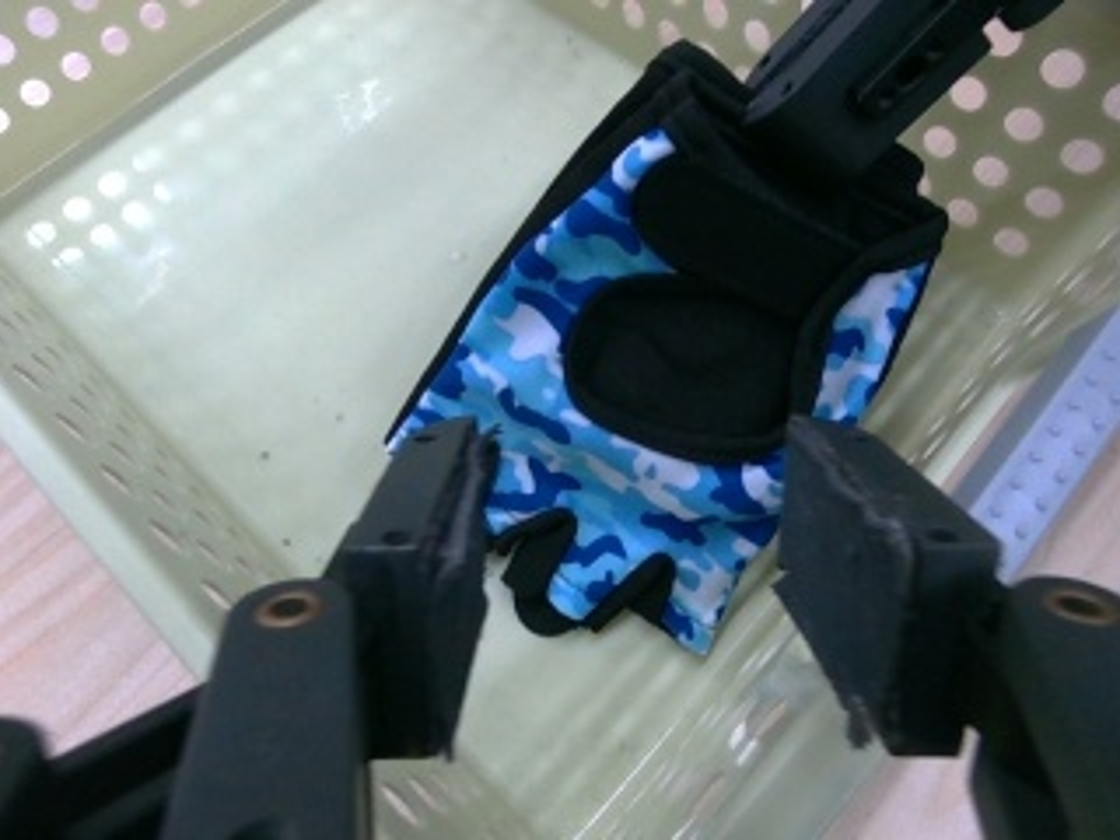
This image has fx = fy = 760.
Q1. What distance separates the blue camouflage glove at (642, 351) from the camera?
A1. Approx. 167 millimeters.

